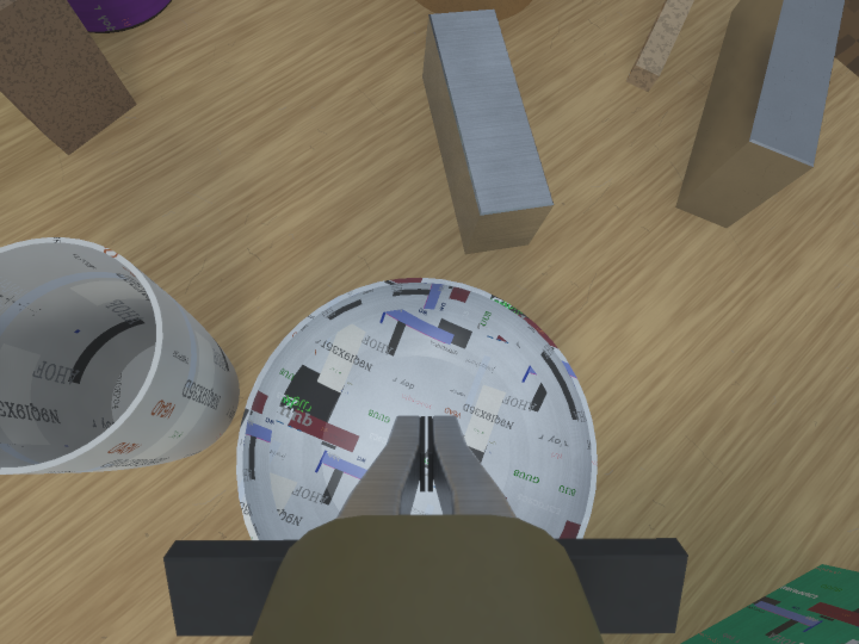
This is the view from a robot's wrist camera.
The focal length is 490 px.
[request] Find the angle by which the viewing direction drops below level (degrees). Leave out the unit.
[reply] 73
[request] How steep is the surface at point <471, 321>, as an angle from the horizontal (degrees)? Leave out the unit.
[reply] 48
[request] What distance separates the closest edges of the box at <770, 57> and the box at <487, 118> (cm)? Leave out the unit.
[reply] 9.0
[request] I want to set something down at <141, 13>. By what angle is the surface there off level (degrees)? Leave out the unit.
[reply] 89
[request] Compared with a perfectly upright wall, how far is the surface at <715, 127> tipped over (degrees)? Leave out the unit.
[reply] 0
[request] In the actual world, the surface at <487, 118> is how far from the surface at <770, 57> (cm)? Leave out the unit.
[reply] 14.1
